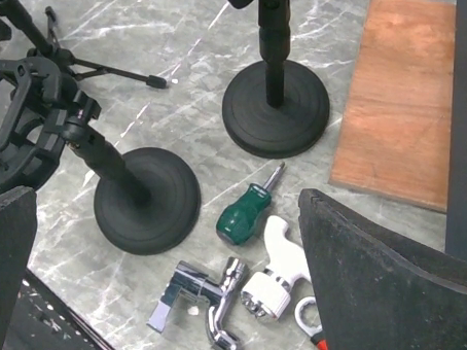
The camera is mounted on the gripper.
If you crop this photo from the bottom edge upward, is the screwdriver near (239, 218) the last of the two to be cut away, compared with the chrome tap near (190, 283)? Yes
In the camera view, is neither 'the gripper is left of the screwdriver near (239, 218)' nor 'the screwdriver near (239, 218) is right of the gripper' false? Yes
